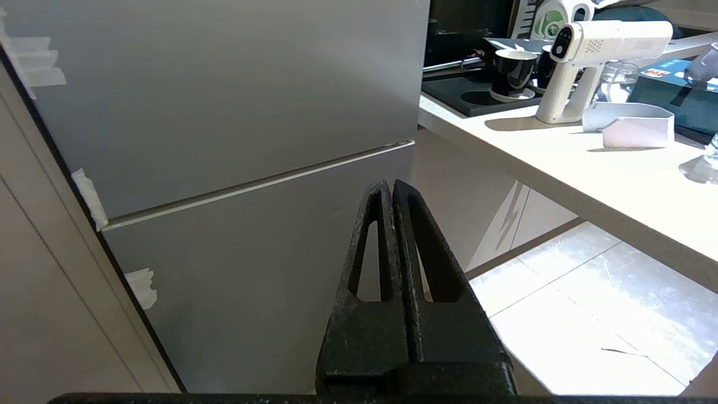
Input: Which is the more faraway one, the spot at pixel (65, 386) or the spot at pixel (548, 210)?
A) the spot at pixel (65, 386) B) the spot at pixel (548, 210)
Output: B
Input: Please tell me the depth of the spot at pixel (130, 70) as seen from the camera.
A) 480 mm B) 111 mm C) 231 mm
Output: A
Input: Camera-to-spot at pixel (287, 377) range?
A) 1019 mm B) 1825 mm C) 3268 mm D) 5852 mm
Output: A
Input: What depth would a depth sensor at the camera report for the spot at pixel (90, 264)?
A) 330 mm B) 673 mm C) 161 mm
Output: B
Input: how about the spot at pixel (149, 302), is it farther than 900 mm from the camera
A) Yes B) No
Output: B
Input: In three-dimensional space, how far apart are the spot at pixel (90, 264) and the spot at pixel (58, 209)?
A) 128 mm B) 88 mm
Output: A
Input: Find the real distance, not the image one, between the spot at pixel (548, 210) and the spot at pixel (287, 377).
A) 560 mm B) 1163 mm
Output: B
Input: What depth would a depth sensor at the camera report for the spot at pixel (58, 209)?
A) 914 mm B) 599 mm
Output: B
